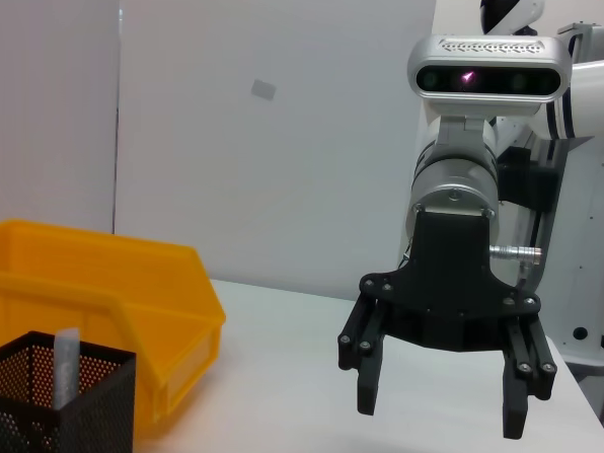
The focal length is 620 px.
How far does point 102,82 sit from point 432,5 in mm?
418

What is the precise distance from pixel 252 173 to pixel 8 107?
0.310 m

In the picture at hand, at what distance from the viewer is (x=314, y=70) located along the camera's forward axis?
2.584 ft

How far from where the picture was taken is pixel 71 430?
301mm

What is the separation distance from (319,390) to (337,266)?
29.0cm

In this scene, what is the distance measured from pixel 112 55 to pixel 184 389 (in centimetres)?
49.5

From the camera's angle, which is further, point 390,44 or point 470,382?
point 390,44

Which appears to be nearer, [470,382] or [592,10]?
[470,382]

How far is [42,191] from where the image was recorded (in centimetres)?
69.1

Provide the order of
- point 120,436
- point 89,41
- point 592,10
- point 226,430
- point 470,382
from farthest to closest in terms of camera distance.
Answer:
point 592,10 → point 89,41 → point 470,382 → point 226,430 → point 120,436

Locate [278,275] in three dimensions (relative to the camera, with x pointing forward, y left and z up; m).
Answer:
(0.848, 0.033, -0.067)

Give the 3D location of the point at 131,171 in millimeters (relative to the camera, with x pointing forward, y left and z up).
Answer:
(844, 233, 75)

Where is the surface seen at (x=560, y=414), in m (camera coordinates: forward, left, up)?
(0.571, -0.236, -0.173)

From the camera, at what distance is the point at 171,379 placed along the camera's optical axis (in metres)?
0.451

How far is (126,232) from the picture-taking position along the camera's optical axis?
0.863 metres

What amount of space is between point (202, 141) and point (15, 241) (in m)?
0.315

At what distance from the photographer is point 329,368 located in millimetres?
611

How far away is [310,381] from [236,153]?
0.356m

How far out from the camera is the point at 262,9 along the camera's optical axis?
781mm

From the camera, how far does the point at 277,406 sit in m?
0.529

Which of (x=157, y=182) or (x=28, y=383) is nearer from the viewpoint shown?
(x=28, y=383)

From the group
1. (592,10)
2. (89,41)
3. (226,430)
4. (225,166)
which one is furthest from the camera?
(592,10)

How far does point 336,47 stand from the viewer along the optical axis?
779 millimetres
